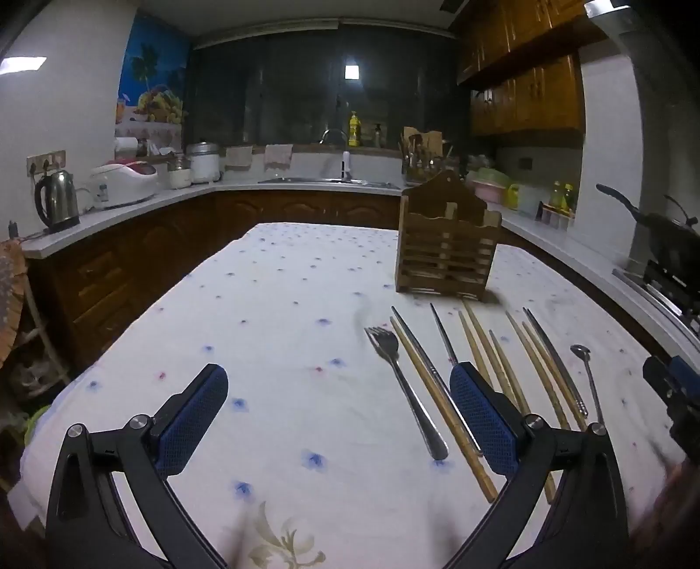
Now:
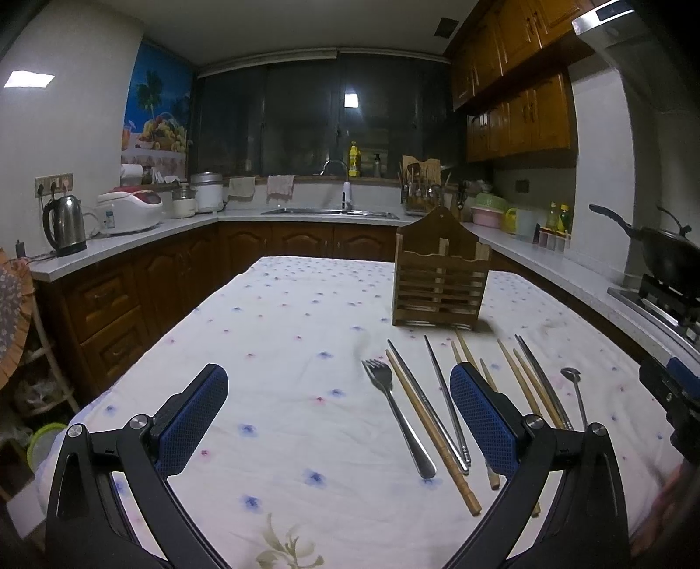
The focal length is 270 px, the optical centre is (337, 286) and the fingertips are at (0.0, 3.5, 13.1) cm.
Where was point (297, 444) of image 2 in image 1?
[294, 421]
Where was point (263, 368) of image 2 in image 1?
[257, 336]
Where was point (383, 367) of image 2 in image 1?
[388, 334]
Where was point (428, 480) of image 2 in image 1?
[439, 462]
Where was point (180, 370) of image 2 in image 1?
[171, 340]
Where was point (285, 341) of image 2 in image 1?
[281, 307]
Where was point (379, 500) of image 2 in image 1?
[386, 487]
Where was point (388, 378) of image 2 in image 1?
[393, 347]
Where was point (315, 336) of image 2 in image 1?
[314, 303]
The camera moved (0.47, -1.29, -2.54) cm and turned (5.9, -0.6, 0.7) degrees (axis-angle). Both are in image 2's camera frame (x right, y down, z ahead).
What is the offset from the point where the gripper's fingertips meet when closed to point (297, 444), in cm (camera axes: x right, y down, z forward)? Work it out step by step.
In image 1: (294, 421)
Lens distortion: too large to triangulate
Depth ≈ 19.8 cm
Right of the camera ≈ -3.4 cm
Down from the camera ≈ 13.3 cm
From the fingertips = (right, down, depth) - fingertips = (-3.4, 13.3, 19.8) - (0.0, 3.5, 13.1) = (-3.4, 9.8, 6.7) cm
Between the fingers? no
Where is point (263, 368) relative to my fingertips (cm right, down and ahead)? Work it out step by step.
In image 1: (257, 336)
Lens distortion: small
Without the rotation = (257, 336) rotated by (-5.9, 0.6, -0.7) degrees = (259, 366)
Shift in x = 259 - 263 = -4 px, too small to triangulate
Depth ≈ 29.4 cm
Right of the camera ≈ -8.6 cm
Down from the camera ≈ 9.4 cm
From the fingertips = (right, down, depth) - fingertips = (-8.6, 9.4, 29.4) - (0.0, 3.5, 13.1) = (-8.6, 5.9, 16.3) cm
Between the fingers? no
